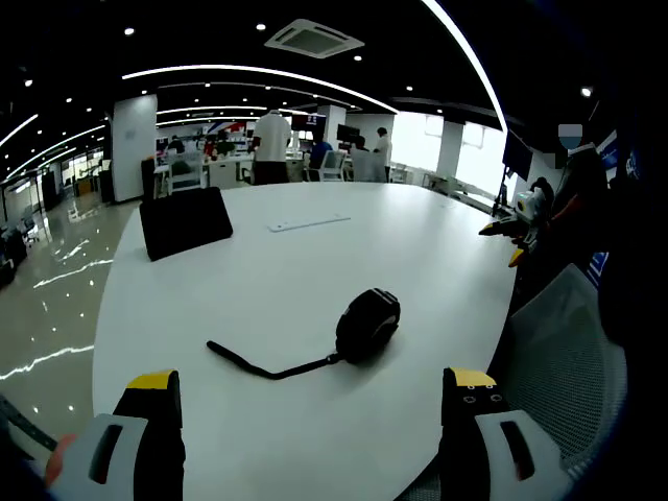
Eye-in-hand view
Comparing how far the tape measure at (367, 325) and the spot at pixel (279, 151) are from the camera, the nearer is the tape measure at (367, 325).
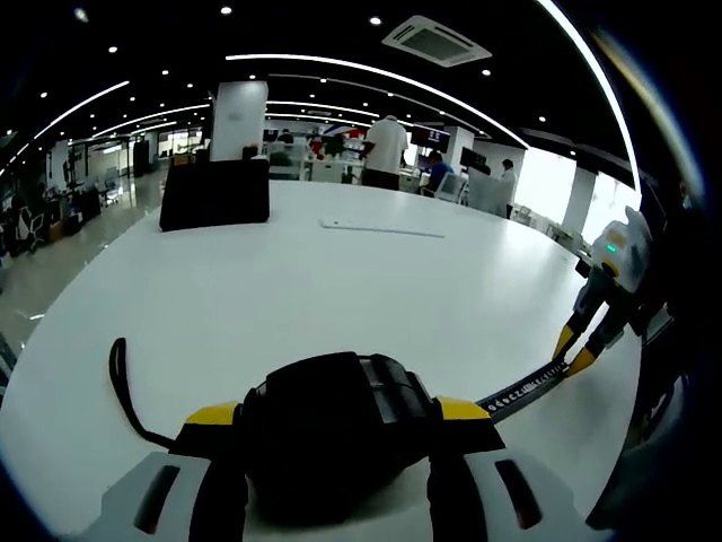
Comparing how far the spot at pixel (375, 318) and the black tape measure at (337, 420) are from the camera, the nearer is the black tape measure at (337, 420).
